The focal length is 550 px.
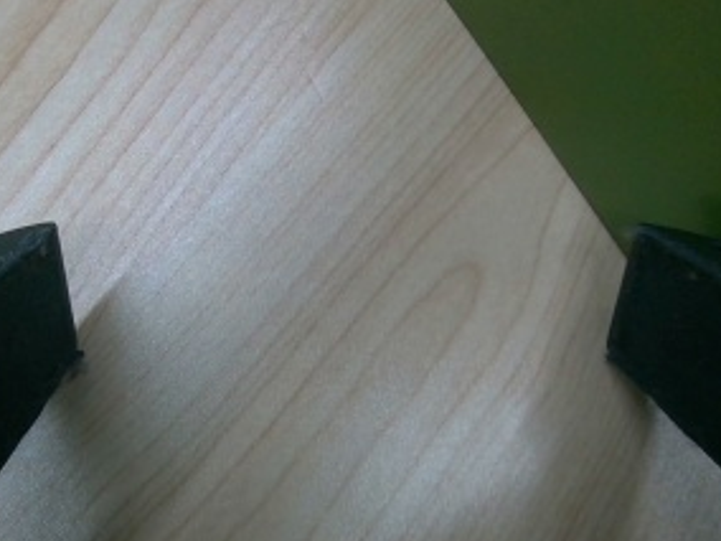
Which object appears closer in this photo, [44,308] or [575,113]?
[44,308]

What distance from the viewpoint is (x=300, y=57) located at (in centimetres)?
11.7

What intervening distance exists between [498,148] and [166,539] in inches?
3.62

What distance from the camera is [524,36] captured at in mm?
99

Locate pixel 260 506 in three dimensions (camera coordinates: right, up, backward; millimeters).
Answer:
(-16, -36, -84)

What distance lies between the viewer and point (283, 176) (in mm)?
106

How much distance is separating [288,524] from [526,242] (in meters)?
0.064

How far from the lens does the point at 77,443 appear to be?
0.277 feet

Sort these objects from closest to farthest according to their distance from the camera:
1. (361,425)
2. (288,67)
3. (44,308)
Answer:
(44,308) < (361,425) < (288,67)

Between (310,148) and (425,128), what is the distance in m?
0.024

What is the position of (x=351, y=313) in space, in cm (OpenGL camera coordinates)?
(-0.2, -0.8, -9.7)

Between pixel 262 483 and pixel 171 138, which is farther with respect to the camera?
pixel 171 138

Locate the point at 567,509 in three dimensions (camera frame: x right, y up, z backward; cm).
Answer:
(3.2, -3.7, -9.0)

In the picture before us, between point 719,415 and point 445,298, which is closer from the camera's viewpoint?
point 719,415

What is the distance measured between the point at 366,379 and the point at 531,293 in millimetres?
34

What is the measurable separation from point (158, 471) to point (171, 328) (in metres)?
0.023

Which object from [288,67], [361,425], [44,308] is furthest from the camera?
[288,67]

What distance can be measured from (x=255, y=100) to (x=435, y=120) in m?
0.037

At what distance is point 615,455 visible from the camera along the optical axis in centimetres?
9.4

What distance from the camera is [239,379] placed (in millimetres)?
91

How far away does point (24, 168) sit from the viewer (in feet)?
0.330

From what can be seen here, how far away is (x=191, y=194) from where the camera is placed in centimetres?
10.2

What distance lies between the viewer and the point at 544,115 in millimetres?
112
